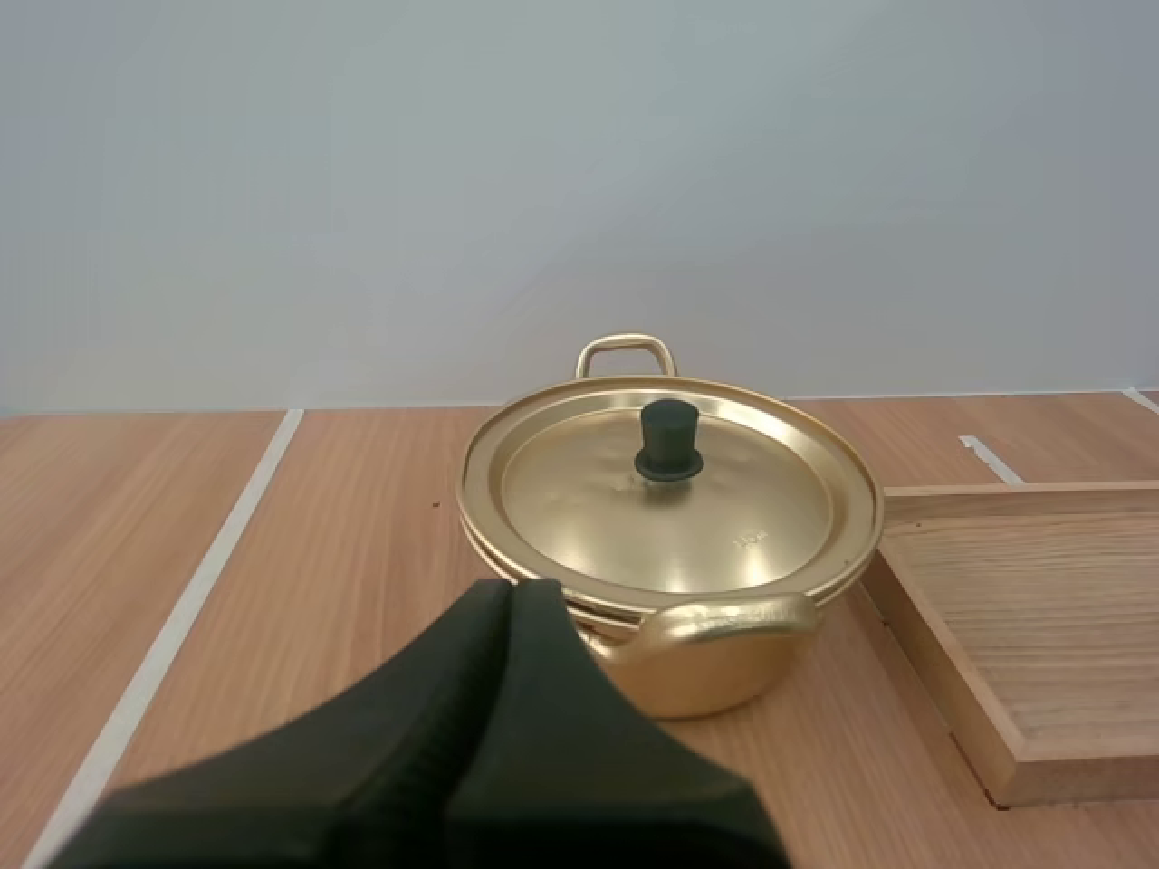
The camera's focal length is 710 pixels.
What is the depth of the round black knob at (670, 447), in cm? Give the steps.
Physical span ≈ 3.2 cm
Opposite edges: (670, 399), (670, 480)
Span in pixels = 480 - 399 = 81 px
Distance = focal length * physical span / span in pixels = 710 * 3.2 / 81 = 28.0 cm
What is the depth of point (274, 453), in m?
0.43
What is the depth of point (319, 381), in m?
0.48
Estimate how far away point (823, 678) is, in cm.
28.9
